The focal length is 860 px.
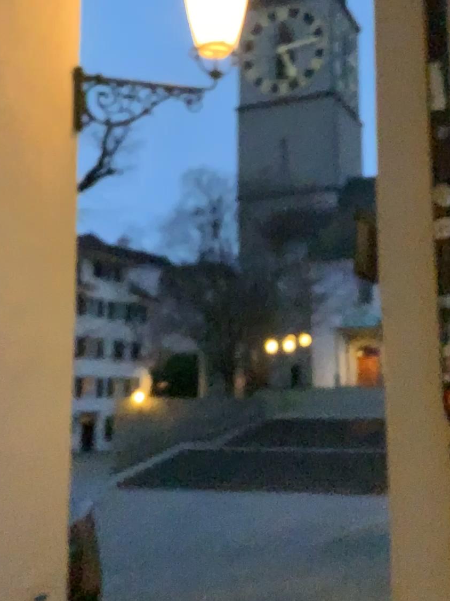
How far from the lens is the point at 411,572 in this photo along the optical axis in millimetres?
3592

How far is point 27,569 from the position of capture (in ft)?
16.4

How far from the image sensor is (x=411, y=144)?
373 cm

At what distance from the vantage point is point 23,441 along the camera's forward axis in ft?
16.5

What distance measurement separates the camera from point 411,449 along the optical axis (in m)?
3.65

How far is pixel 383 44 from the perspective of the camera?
3.89 meters
